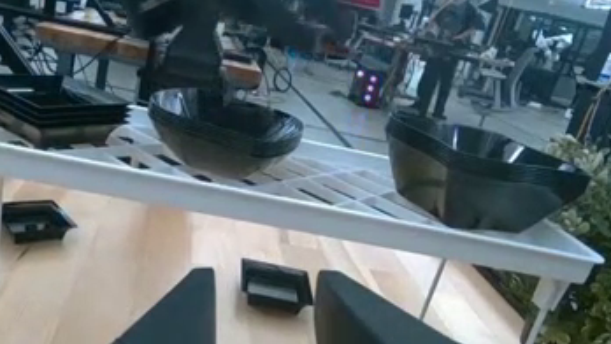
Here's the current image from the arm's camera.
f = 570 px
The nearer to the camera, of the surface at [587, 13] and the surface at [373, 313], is the surface at [373, 313].
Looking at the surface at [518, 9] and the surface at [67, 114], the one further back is the surface at [518, 9].
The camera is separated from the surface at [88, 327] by 37.1 centimetres.
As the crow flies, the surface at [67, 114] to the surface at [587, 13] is 472.8 centimetres.
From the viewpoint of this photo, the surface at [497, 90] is 444.5 centimetres away.
